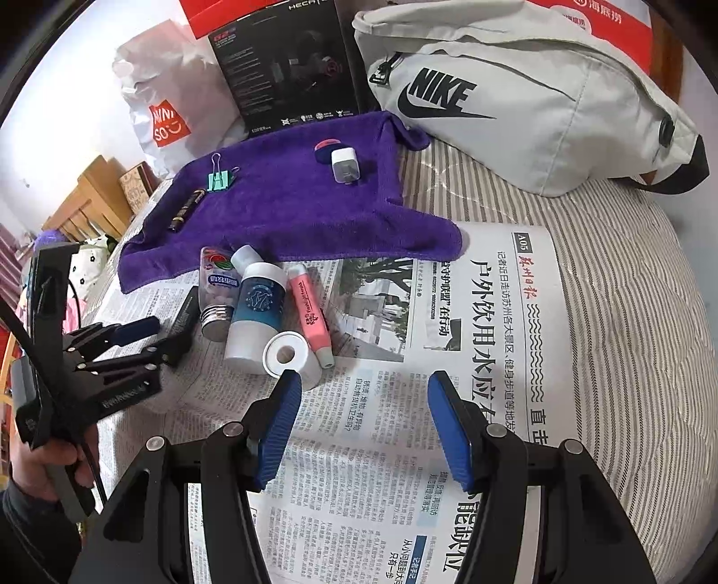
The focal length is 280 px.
Relative to the camera, pixel (250,280) sits at a depth of 18 centimetres.
Relative to the camera, pixel (468,124) sits at a depth of 23 centimetres.
Relative to the camera, pixel (294,469) sits at a depth of 14 centimetres.
Relative to the camera, pixel (148,252) sits at a depth of 24 centimetres.
Relative to the camera, pixel (550,132) sits at a depth of 16 centimetres.
Relative to the camera, pixel (423,126) sits at a depth of 28 centimetres.
distance from pixel (445,271) to pixel (468,124) is roughly 17 centimetres
